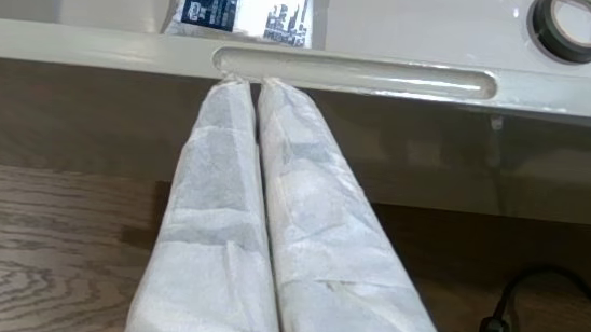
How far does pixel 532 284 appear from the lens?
2.966 ft

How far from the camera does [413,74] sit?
0.32 m

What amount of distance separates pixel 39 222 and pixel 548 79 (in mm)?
695

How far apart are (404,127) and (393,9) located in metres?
0.22

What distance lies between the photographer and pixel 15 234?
0.85 metres

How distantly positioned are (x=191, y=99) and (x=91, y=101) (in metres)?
0.06

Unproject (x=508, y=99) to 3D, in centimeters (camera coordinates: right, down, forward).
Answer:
(9.0, -2.9, 31.8)

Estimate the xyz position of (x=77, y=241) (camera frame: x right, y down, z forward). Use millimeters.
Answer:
(-275, 96, 853)

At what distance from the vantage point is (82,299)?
0.84 m

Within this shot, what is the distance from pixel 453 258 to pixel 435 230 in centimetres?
4.0

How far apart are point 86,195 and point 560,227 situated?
0.59 meters

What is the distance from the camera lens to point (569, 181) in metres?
0.42

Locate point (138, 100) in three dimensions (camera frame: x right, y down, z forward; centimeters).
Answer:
(-7.8, -3.2, 33.7)

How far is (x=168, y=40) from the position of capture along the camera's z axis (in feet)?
1.00

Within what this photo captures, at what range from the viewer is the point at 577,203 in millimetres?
455

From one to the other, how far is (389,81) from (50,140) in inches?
8.68

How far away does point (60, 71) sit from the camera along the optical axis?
0.31 metres

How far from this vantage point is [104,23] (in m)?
0.52
